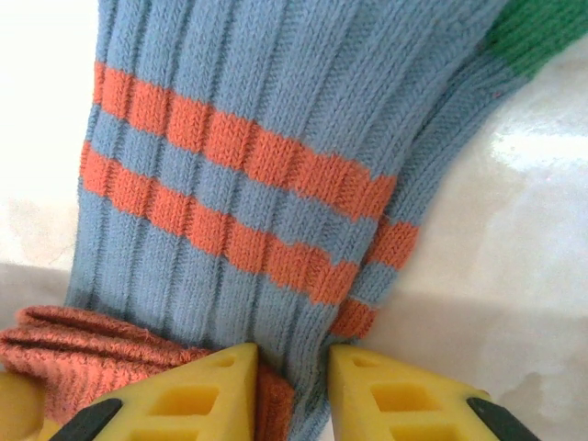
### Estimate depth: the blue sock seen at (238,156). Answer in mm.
About 78 mm.

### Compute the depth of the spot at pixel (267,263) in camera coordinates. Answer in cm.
About 8.2 cm.

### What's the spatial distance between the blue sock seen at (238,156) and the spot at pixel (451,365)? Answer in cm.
About 6.9 cm.

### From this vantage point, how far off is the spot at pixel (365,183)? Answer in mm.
About 72 mm.

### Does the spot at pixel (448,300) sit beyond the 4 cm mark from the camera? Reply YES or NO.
YES.

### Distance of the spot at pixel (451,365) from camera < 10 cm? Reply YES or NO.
YES.

